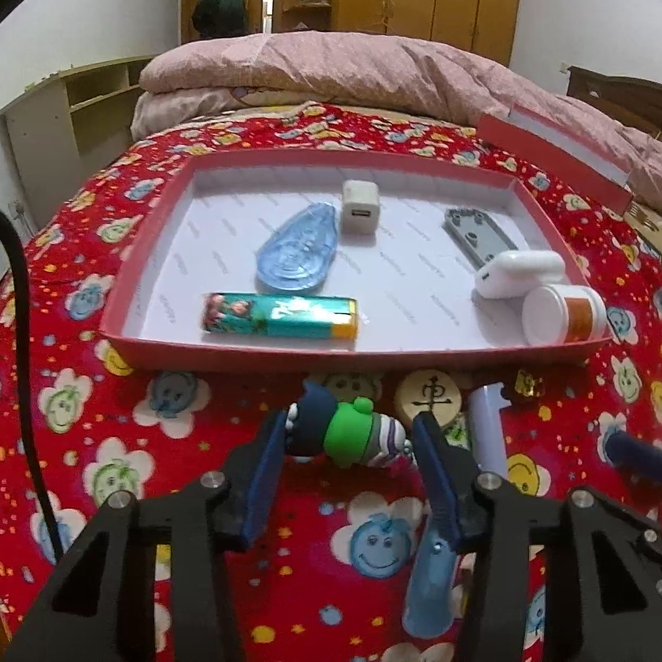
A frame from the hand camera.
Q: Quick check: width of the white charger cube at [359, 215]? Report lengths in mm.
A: 24
